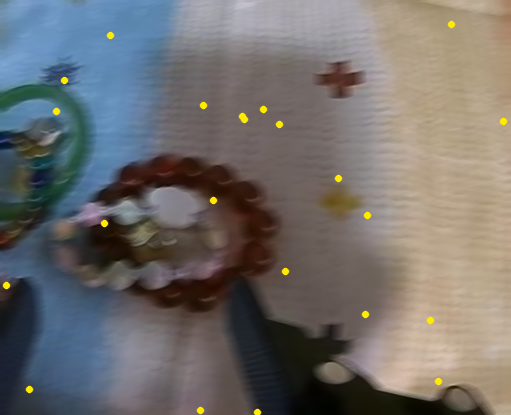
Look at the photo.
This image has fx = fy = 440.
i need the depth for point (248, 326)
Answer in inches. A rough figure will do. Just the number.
4

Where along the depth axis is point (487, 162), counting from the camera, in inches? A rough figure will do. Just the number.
7

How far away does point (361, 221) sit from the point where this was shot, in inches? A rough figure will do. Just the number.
7

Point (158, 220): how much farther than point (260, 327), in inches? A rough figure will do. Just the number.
3

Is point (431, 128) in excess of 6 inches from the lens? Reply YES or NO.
YES

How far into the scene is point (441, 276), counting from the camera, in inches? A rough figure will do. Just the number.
7

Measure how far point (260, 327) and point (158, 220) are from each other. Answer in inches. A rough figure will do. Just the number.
4

